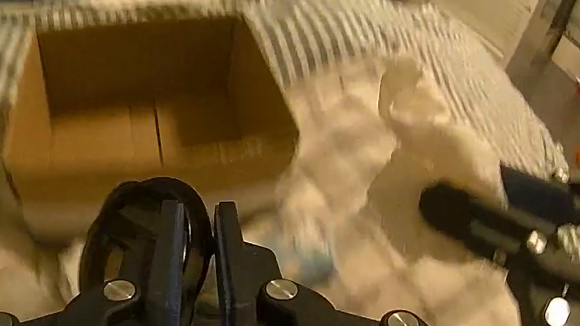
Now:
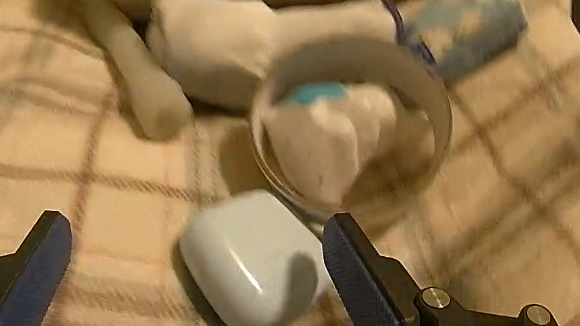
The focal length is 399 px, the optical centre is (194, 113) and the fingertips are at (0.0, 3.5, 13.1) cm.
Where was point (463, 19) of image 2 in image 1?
[287, 264]
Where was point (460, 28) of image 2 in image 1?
[284, 273]
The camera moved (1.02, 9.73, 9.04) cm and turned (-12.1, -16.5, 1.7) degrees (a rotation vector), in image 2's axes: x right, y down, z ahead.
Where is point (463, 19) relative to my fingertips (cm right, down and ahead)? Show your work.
In image 1: (287, 264)
Lens distortion: too large to triangulate
Depth ≈ 15.8 cm
Right of the camera ≈ 13.1 cm
Down from the camera ≈ -4.6 cm
From the fingertips = (right, down, depth) − fingertips = (13.1, -4.6, 15.8) − (0.0, 3.5, 13.1) = (13.1, -8.1, 2.7) cm
Would the fingertips close on that exact spot? no
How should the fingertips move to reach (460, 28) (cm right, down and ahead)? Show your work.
In image 1: (284, 273)
Lens distortion: too large to triangulate
Depth ≈ 15.8 cm
Right of the camera ≈ 12.8 cm
Down from the camera ≈ -4.1 cm
From the fingertips = (right, down, depth) − fingertips = (12.8, -4.1, 15.8) − (0.0, 3.5, 13.1) = (12.8, -7.6, 2.7) cm
Would the fingertips close on that exact spot? no
